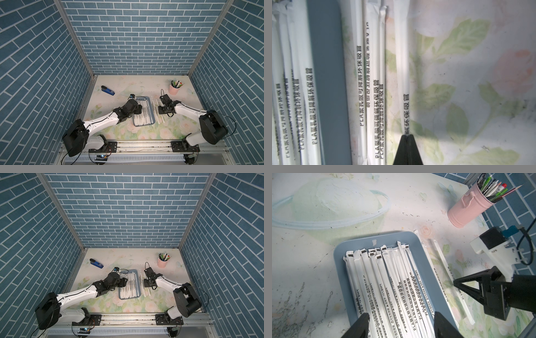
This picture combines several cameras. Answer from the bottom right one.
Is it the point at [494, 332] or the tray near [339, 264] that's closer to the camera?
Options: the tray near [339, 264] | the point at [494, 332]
the tray near [339, 264]

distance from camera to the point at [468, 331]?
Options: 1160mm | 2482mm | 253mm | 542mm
253mm

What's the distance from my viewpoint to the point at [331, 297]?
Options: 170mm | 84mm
170mm

